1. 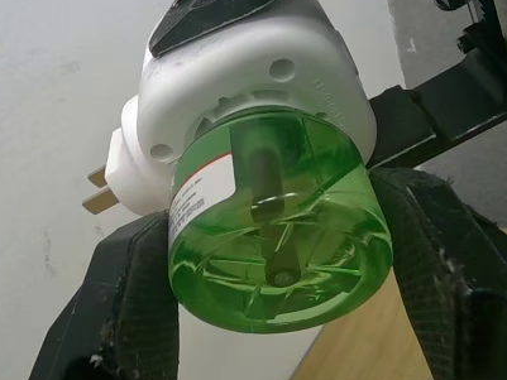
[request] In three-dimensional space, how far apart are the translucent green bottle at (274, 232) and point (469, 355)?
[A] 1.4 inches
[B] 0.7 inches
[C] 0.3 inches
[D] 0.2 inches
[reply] A
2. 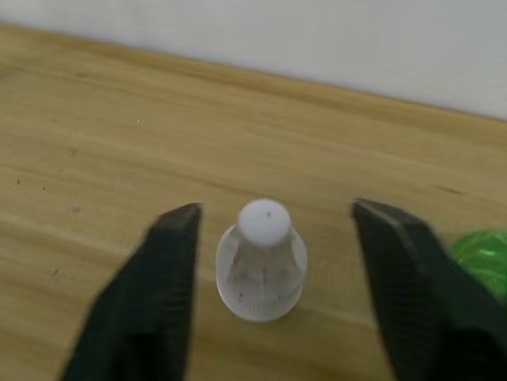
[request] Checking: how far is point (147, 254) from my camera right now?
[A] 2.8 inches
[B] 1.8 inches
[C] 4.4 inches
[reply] A
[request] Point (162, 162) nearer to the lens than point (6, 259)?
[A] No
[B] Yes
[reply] A
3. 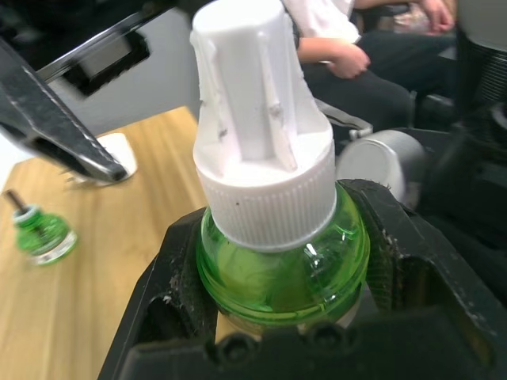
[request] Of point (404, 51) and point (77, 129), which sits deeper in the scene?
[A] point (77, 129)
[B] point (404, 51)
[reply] B
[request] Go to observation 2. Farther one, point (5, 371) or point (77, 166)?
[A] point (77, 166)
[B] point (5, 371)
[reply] A
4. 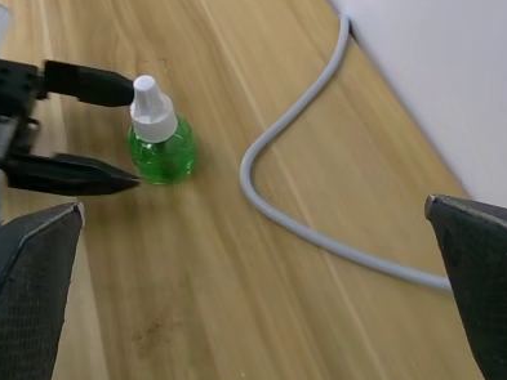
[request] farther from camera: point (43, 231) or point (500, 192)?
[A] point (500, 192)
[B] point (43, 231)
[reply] A
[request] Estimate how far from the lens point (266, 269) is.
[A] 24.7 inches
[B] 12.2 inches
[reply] B
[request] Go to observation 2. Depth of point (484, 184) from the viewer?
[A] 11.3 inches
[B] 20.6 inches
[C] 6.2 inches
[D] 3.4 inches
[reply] C
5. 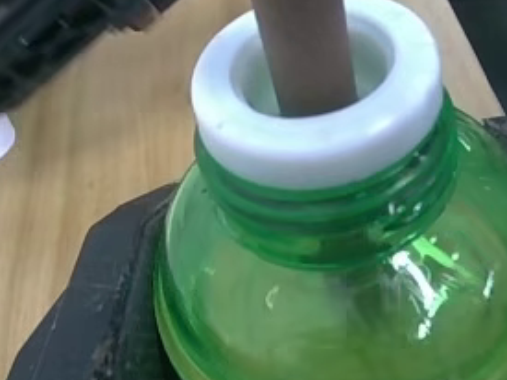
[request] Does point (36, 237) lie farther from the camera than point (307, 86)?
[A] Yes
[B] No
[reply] A
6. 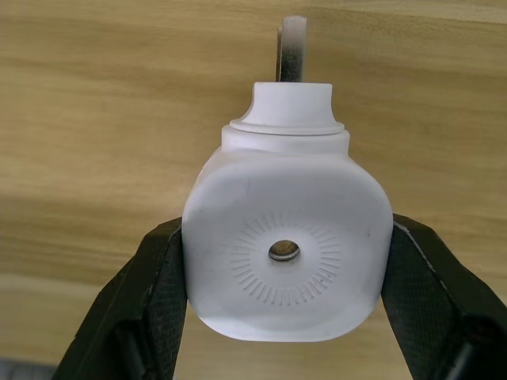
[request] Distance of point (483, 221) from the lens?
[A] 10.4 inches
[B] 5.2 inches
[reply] B
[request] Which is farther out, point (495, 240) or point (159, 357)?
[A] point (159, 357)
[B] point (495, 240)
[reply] B
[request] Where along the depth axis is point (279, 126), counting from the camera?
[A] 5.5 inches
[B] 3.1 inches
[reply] B
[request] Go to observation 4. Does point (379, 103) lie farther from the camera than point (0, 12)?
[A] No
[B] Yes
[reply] B
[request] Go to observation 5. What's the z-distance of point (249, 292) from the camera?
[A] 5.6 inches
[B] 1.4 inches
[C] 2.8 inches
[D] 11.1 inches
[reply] C
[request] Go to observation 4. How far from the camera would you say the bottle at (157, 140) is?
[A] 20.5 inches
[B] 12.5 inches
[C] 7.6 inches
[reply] B
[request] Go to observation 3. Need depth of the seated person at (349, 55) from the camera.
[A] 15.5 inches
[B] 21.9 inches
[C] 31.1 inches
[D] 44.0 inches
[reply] C
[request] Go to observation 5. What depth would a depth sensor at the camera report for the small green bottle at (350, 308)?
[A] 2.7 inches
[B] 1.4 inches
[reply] A
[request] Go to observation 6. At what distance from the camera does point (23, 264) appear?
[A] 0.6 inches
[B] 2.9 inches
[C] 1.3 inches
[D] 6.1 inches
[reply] D
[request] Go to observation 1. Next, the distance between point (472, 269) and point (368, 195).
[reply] 1.0 inches.
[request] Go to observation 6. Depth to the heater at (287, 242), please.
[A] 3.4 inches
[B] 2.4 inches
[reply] A
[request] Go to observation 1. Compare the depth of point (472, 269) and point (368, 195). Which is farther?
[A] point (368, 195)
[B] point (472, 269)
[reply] A
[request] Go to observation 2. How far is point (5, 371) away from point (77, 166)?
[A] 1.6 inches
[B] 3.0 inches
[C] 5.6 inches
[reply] B
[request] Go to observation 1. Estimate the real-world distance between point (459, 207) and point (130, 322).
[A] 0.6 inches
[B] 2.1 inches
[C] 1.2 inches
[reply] B
